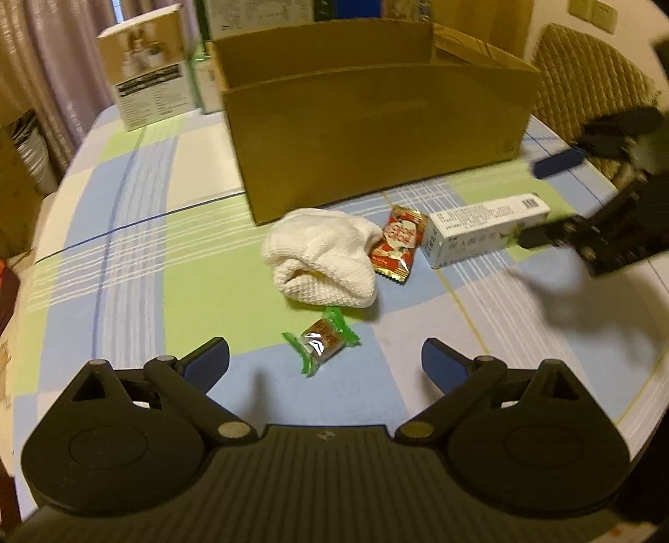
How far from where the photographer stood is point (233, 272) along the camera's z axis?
9.59 inches

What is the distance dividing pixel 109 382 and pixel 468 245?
0.239 meters

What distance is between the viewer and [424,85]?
21.2cm

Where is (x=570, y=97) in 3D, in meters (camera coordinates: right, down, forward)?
(0.705, -0.493, 0.599)

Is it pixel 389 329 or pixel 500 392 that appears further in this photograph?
pixel 389 329

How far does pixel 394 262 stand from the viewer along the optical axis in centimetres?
23.2

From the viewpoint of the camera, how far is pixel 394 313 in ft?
0.717

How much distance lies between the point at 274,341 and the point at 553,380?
17.3 centimetres

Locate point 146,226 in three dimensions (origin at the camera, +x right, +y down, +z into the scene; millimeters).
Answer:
(-187, -42, 279)

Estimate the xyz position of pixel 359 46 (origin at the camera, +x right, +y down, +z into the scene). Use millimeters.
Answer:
(43, -308, 354)

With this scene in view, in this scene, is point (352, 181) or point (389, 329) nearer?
point (389, 329)

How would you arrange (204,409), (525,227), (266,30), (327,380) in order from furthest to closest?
(266,30), (525,227), (327,380), (204,409)

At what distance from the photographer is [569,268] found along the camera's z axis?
9.36 inches

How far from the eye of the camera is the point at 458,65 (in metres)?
0.204

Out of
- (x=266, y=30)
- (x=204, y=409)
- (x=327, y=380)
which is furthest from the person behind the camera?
(x=266, y=30)

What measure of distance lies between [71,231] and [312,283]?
0.314 meters

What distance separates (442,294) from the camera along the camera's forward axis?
227 mm

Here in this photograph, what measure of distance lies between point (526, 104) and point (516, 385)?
1.088ft

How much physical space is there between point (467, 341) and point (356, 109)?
188 millimetres

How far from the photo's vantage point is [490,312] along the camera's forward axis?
215 mm

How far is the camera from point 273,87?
0.177m

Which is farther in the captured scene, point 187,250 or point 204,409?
point 187,250

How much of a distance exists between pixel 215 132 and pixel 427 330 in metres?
0.364
